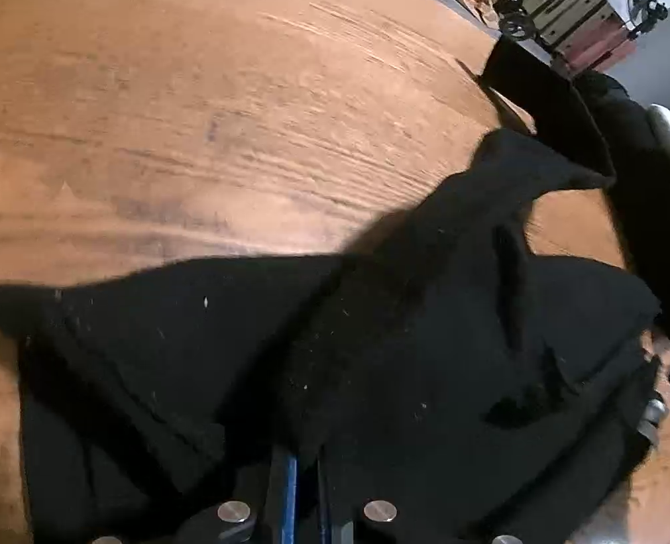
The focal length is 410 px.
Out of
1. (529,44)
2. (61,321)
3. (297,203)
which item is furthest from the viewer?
(529,44)

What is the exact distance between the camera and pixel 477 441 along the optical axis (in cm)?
19.0

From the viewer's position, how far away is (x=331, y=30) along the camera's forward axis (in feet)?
0.926

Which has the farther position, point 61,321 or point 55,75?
point 55,75

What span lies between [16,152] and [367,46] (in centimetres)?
26.1

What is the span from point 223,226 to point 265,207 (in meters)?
0.024

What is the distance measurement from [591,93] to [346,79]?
421mm

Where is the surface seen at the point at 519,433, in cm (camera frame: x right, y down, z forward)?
(10.6, 8.7, 20.2)

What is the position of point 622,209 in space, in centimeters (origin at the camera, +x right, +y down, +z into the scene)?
(37.8, -9.6, 44.1)

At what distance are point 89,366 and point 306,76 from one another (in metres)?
0.214

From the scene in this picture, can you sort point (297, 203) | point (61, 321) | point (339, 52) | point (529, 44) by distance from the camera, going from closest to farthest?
point (61, 321) < point (297, 203) < point (339, 52) < point (529, 44)

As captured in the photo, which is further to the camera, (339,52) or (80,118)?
(339,52)

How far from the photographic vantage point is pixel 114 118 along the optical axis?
0.557ft

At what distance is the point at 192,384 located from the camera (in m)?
0.127

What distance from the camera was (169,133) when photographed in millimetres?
180

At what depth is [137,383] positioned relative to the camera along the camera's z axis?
11.5 cm

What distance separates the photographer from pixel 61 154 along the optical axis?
0.494ft

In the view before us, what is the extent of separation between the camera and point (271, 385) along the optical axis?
139 mm

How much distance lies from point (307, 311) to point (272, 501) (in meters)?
0.089

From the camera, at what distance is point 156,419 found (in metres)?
0.115

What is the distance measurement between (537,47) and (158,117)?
2746 mm

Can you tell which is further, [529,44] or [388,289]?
[529,44]

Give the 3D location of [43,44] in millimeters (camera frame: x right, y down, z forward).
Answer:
(-159, -138, 164)
